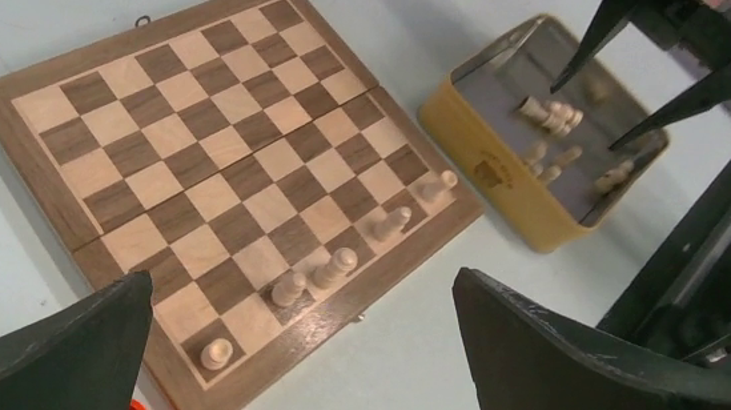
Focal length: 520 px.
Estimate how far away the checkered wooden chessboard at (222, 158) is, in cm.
40.5
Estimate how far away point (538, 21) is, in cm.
52.7
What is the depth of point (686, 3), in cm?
35.3
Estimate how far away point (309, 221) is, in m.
0.388
